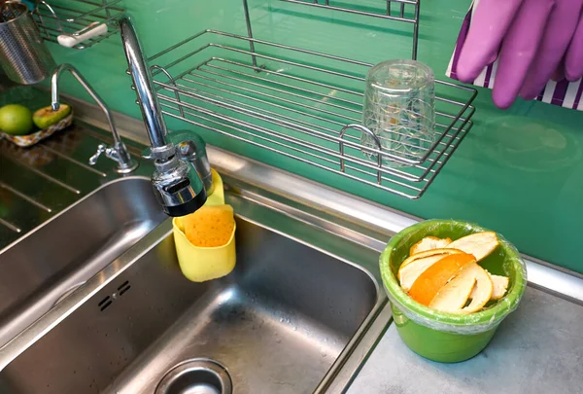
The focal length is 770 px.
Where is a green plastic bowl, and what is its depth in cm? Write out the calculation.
Location: (450, 325)
Edge pixels: (417, 224), (475, 354)
Size in the image = √((475 - 417)² + (354 - 224)²) = 142 px
Real size ≈ 17.0 cm
Distance = focal length · real size / size in the image = 770 · 17.0 / 142 = 92.2 cm
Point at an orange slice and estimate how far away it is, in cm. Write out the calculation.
Location: (438, 276)
Edge pixels: (412, 298), (466, 253)
Size in the image = √((466 - 412)² + (298 - 253)²) = 70 px
Real size ≈ 8.2 cm
Distance = focal length · real size / size in the image = 770 · 8.2 / 70 = 90.2 cm
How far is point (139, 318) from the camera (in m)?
1.202
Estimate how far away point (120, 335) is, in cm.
118.1
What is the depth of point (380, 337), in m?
0.994
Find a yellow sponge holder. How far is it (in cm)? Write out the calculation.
Location: (205, 256)
Edge pixels: (200, 281), (215, 171)
Size in the image = √((215 - 200)² + (281 - 171)²) = 111 px
Real size ≈ 17.0 cm
Distance = focal length · real size / size in the image = 770 · 17.0 / 111 = 117.9 cm
